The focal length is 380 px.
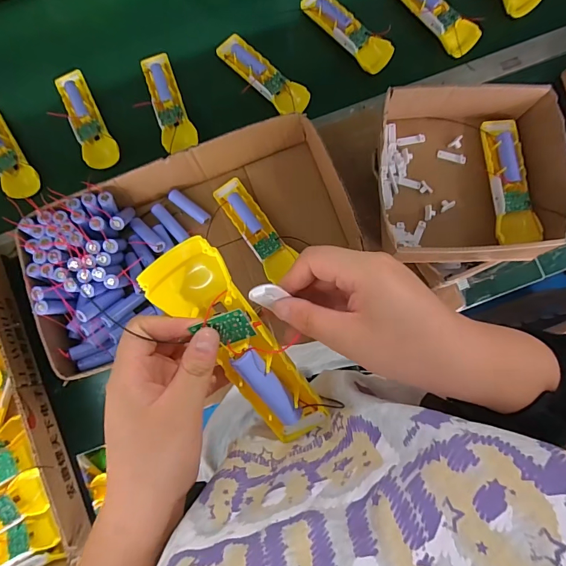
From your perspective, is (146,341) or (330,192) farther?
(330,192)

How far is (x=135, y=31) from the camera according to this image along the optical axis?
2.703 feet

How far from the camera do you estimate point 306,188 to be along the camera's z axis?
551 mm

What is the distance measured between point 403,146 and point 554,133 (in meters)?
0.169

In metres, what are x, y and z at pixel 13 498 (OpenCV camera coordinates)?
(-0.321, 0.257, 0.454)

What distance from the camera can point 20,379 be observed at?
0.466 meters

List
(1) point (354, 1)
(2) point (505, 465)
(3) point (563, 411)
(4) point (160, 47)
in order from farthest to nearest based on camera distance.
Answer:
(4) point (160, 47) > (1) point (354, 1) > (3) point (563, 411) > (2) point (505, 465)

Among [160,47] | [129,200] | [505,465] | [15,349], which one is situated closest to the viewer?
[505,465]

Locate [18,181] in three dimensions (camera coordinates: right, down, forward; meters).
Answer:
(-0.389, -0.149, 0.560)

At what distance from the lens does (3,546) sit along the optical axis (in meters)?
0.453

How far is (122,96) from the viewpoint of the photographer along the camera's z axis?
722mm

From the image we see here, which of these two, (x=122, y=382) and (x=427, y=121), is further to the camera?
(x=427, y=121)

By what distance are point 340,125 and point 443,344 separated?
47.2cm

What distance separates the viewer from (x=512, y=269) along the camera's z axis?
54.4cm

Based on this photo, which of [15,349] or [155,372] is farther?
[15,349]

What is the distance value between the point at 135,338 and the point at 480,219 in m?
0.449

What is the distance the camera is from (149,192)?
1.765 ft

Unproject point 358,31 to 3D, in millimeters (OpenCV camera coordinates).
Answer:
(113, -375, 568)

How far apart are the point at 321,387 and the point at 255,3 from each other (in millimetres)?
917

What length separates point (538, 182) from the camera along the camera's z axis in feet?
1.555

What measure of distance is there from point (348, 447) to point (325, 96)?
28.80 inches

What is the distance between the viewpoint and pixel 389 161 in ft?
1.612

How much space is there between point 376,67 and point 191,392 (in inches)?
22.11
